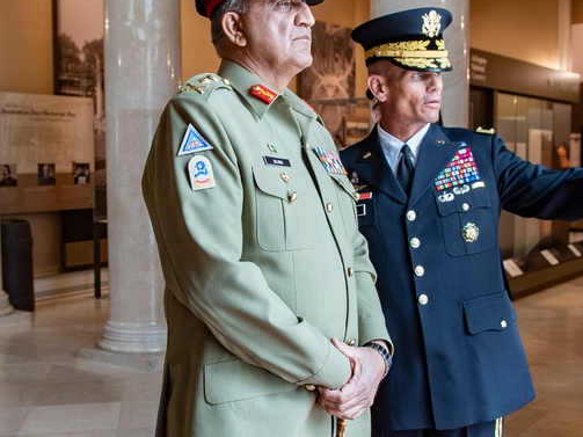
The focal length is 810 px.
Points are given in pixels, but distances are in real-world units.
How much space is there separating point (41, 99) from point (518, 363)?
8553 millimetres

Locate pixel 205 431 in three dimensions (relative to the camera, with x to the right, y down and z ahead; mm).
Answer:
(-165, 411, 1562)

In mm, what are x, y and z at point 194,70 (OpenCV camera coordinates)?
(-1476, -2244, 12287)

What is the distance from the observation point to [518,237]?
32.2 feet

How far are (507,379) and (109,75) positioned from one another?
4501 mm

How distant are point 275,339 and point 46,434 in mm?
3418

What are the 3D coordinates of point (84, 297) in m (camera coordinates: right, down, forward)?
(-2.38, 0.90, 9.24)

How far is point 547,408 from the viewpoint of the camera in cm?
501

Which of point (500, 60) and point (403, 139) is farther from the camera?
point (500, 60)

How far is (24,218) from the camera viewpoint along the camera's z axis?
32.3 feet

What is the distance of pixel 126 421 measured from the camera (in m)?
4.73

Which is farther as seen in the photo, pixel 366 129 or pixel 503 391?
pixel 366 129

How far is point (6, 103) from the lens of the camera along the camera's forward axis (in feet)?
30.9

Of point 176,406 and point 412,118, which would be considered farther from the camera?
point 412,118

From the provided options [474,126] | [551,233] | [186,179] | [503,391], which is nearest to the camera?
[186,179]

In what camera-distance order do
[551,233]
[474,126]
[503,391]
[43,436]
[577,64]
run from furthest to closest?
[577,64]
[551,233]
[474,126]
[43,436]
[503,391]

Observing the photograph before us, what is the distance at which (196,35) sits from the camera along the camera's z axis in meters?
12.2

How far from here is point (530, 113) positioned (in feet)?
33.8

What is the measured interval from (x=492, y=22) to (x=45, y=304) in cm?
1133

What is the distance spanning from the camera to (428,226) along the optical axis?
7.39 feet

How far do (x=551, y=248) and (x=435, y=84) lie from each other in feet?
28.8

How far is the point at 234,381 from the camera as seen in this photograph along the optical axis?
1.58 meters

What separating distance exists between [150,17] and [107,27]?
0.36m
